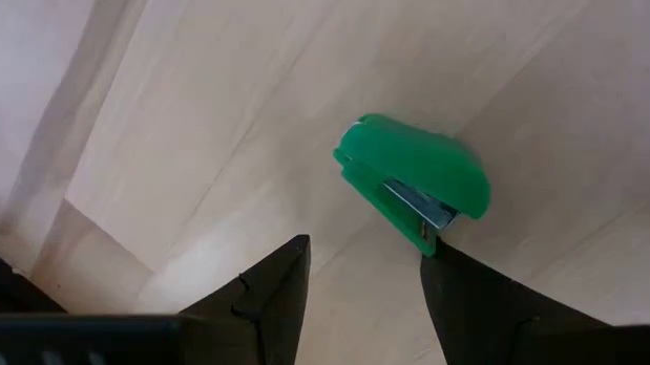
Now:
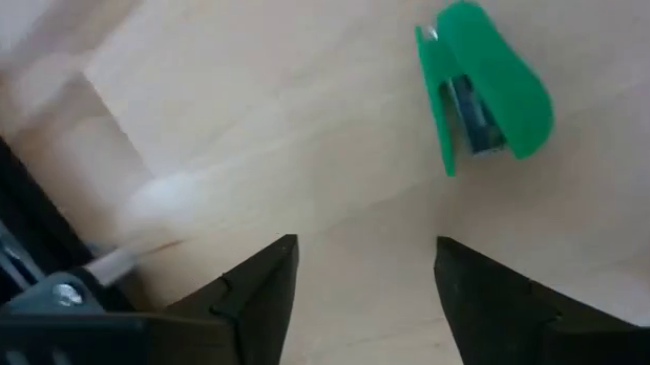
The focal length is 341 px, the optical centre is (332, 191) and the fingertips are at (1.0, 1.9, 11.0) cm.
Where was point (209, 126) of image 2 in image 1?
[182, 210]
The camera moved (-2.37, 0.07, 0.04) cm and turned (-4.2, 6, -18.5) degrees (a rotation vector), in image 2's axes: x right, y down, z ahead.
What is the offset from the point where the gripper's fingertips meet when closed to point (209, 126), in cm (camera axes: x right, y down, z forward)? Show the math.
Same point in image 1: (182, 210)
Lens distortion: small
Without the rotation = (182, 210) rotated by (4.2, -6, 18.5) degrees = (143, 128)
Disparity in x = 143 − 209 = -66 px
Pixels from centre = 143 − 332 = -189 px
Depth = (focal length × move right − pixels from centre × move ahead) / disparity = (341 × (-2.37) − (-189) × 0.04) / (-66) = (-808.17 − (-7.56)) / (-66) = -800.61 / (-66) = 12.1 cm
Right of the camera = (x − centre x) × depth / focal length = (209 − 332) × 12.1 / 341 = -4.4 cm
Down from the camera = (y − centre y) × depth / focal length = (126 − 191) × 12.1 / 341 = -2.3 cm
Offset = (right, down, depth) − fingertips = (-4.4, -2.3, 12.1) − (1.0, 1.9, 11.0) = (-5.4, -4.2, 1.1) cm
Would the fingertips close on that exact spot? no
